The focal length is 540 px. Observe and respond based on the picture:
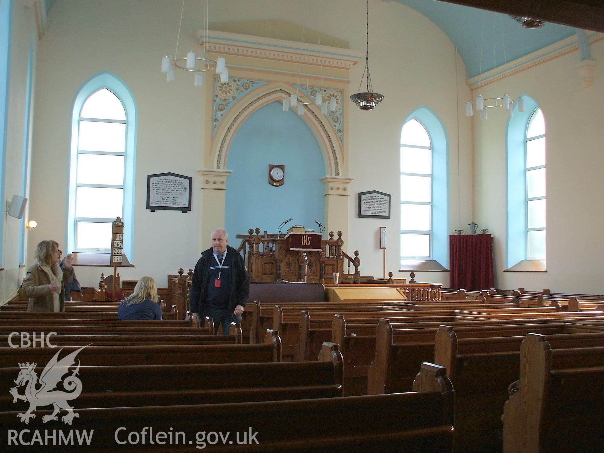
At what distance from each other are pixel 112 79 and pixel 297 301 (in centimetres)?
604

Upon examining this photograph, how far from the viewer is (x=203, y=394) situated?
164cm

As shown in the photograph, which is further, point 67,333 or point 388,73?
point 388,73

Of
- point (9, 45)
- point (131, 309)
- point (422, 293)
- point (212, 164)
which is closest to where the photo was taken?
point (131, 309)

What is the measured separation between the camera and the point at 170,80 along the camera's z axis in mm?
8188

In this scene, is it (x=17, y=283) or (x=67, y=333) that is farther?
(x=17, y=283)

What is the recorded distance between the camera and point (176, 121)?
34.2 ft

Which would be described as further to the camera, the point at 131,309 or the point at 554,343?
the point at 131,309

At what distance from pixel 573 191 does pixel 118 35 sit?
9.05 m

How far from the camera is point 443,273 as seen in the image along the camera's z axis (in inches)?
478

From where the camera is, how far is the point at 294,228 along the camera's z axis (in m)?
9.70

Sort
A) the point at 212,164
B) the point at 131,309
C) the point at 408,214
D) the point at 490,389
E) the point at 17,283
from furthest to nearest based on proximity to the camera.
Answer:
the point at 408,214 > the point at 212,164 > the point at 17,283 > the point at 131,309 > the point at 490,389

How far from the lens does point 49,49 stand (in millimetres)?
9688

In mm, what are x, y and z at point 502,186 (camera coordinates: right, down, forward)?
(4378, -869, 11742)

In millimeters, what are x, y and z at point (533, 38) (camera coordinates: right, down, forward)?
(4654, -3776, 10805)

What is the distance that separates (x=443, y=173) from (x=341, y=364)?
1118 cm

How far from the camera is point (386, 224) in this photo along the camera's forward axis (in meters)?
11.6

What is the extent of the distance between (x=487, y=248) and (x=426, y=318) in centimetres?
802

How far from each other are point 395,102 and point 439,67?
150 cm

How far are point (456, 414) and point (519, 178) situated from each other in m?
9.83

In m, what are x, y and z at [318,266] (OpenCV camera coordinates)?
(0.31, 0.73, 9.80)

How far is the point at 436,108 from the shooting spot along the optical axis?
12.4 meters

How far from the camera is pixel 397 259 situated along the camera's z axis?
38.4ft
